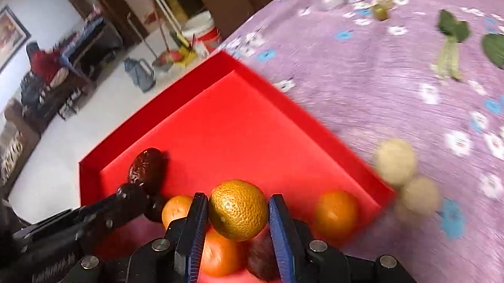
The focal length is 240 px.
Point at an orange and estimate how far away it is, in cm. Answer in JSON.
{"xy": [238, 209], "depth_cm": 11.2}
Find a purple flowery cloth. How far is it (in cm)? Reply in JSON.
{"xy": [414, 111], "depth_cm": 16.6}
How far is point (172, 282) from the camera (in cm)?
6.6
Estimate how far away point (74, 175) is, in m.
1.821
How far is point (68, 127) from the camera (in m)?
2.603
